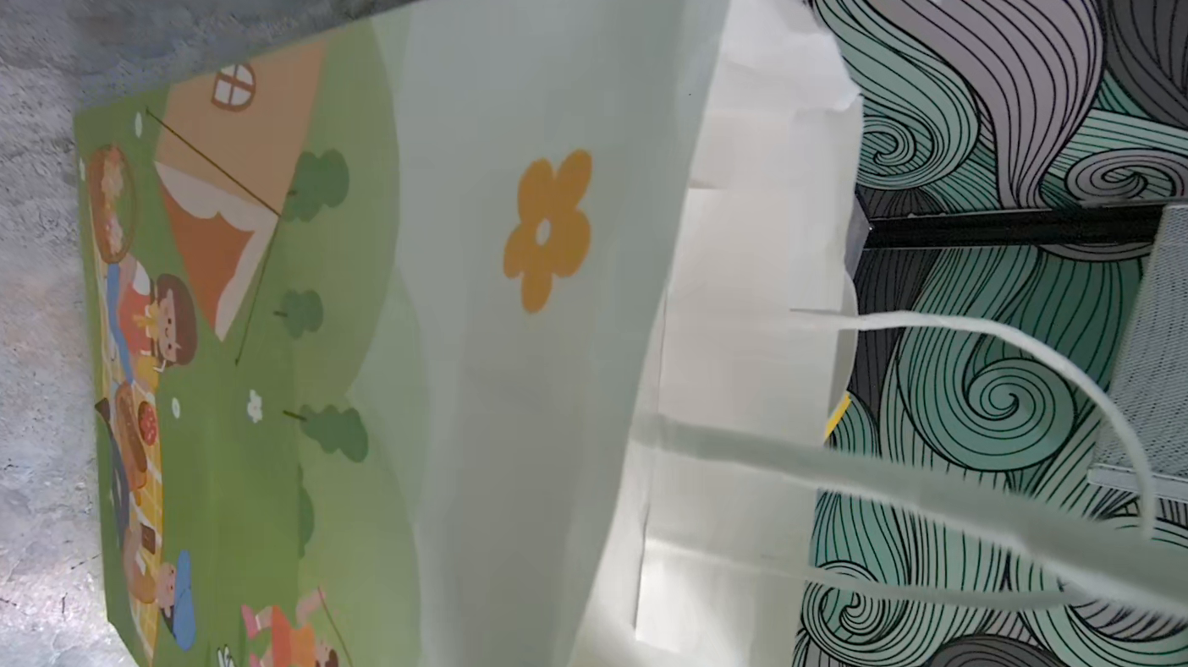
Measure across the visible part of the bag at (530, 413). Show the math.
Real span ≈ 29.6 cm
Opposite edges: (99, 441), (842, 393)
Span in the image = √((842 - 99)² + (441 - 393)²) = 745 px
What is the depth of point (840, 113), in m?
0.160
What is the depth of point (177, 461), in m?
0.192
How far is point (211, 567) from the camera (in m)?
0.177
